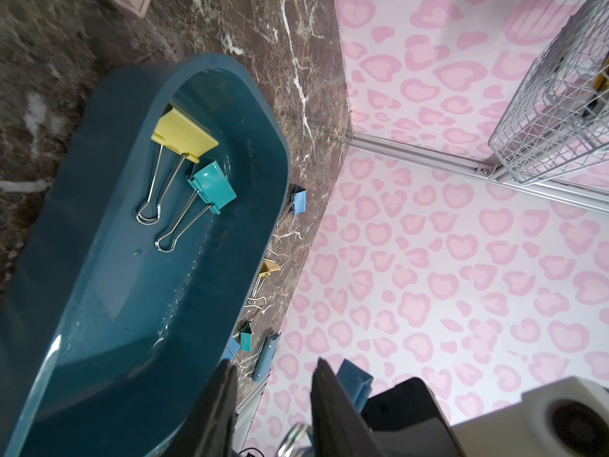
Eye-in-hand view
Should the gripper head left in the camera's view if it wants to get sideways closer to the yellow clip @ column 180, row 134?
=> Yes
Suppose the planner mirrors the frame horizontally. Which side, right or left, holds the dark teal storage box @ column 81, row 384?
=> Right
